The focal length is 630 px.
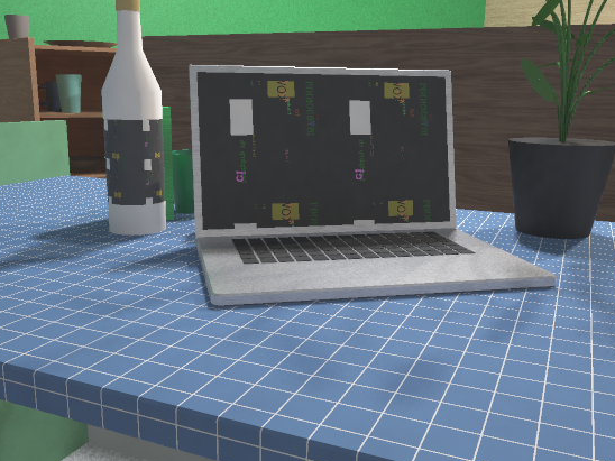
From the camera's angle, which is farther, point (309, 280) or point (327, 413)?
point (309, 280)

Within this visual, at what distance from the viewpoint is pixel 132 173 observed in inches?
31.97

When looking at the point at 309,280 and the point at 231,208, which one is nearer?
the point at 309,280

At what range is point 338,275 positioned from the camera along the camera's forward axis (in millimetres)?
622

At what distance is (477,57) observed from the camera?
1300 millimetres

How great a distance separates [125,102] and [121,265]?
0.743 ft

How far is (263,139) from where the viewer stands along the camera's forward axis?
2.600 ft

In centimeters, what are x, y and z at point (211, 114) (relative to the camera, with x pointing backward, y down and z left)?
(-77.8, -14.2, 11.8)

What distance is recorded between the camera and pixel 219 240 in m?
0.757

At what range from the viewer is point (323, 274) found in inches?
24.61

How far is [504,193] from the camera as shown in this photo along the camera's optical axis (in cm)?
133.0

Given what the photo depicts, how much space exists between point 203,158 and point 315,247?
7.09 inches

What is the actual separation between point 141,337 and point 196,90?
384 millimetres

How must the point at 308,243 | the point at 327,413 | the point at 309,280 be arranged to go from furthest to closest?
the point at 308,243, the point at 309,280, the point at 327,413

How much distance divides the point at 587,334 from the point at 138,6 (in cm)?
64.3

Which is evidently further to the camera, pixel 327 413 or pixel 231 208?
pixel 231 208

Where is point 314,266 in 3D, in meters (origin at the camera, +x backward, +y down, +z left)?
(-0.653, 0.037, -0.007)

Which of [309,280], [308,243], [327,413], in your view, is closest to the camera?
[327,413]

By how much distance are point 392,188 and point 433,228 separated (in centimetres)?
7.8

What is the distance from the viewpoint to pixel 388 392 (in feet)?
1.336

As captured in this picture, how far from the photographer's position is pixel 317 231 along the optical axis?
0.807 metres

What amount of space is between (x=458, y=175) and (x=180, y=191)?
0.653 meters

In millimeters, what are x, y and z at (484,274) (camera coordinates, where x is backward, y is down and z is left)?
(-635, 44, -177)
